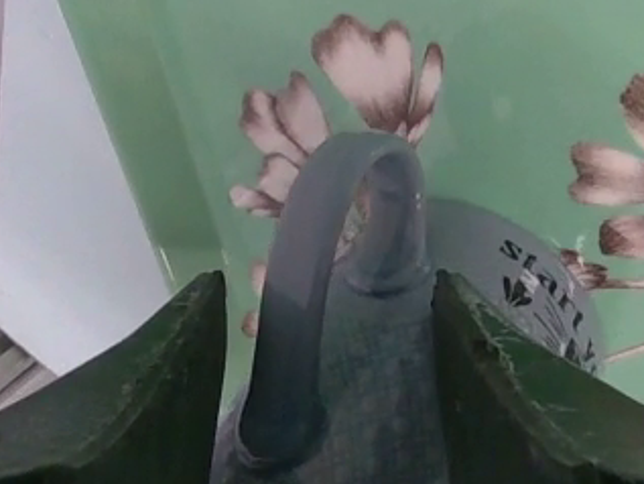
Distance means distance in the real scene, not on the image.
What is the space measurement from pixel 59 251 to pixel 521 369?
0.238 metres

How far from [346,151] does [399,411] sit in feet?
0.147

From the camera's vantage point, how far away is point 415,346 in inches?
5.81

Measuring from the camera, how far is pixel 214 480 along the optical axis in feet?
0.427

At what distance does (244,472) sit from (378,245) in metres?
0.051

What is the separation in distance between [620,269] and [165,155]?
0.406 ft

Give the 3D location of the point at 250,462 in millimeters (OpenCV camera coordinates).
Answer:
(-11, 35, 129)

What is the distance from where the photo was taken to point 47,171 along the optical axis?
0.274 meters

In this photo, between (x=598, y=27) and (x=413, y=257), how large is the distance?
5.6 centimetres

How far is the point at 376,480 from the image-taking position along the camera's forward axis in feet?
0.414

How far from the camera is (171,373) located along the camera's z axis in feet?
0.332

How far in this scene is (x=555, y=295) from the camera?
0.561 feet

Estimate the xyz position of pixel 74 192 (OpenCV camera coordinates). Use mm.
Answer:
(-85, -17, 273)

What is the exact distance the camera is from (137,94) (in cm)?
21.2

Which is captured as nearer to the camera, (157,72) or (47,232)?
(157,72)

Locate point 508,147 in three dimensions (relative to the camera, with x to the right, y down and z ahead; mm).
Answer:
(40, -20, 167)

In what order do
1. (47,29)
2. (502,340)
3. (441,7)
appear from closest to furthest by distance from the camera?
(502,340)
(441,7)
(47,29)

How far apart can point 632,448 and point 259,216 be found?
164 millimetres

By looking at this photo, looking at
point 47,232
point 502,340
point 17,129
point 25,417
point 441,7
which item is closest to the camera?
point 25,417

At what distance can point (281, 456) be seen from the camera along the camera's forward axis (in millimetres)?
127

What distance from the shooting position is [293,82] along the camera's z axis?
190 millimetres

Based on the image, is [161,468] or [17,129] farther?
[17,129]

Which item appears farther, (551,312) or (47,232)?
(47,232)
